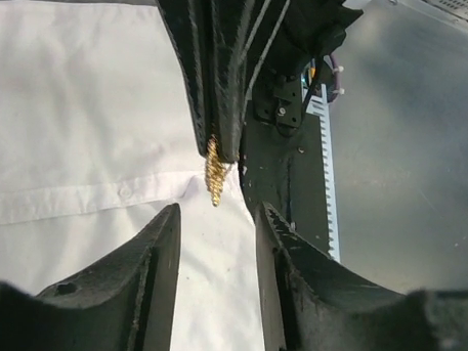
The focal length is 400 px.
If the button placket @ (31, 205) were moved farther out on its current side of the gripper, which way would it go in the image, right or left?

left

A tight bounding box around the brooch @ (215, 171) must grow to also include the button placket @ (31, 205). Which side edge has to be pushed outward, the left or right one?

left

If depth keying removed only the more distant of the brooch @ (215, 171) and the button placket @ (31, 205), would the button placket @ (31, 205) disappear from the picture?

yes

